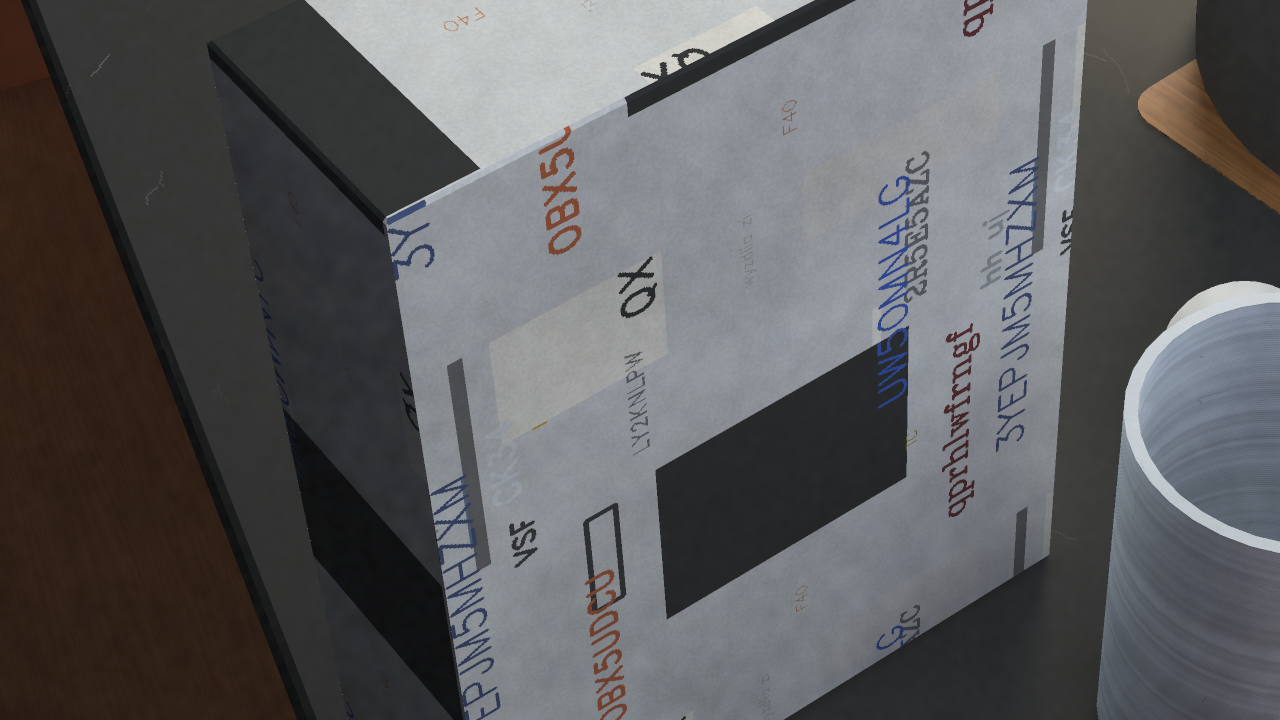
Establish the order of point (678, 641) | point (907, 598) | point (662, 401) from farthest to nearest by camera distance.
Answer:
1. point (907, 598)
2. point (678, 641)
3. point (662, 401)

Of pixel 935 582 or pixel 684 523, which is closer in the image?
pixel 684 523

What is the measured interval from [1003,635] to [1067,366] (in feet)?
0.303

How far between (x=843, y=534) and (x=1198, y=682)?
0.086 metres

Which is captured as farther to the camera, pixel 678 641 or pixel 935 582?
pixel 935 582

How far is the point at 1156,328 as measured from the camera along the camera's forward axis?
78.2 centimetres

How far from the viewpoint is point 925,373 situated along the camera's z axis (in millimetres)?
648

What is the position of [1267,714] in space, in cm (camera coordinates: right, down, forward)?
(13.5, 7.6, 63.3)

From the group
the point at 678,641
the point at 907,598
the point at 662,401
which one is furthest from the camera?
the point at 907,598

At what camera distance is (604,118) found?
535 mm

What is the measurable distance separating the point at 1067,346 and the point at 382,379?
0.273 m

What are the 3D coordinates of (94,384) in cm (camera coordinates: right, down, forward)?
(-32.8, 1.5, 177.3)

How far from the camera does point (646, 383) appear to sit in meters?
0.589

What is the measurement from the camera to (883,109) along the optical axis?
58.3 centimetres

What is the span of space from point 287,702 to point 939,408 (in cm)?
98.9

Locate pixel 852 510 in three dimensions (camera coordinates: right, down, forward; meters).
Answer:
(0.048, 0.034, 0.663)

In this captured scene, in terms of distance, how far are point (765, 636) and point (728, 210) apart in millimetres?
136

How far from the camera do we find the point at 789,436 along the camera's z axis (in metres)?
0.630

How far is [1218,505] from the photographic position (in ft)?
2.270

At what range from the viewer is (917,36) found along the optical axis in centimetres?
57.6

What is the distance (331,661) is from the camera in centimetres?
71.9

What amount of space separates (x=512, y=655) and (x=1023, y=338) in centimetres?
13.9

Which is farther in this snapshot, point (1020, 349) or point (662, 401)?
point (1020, 349)
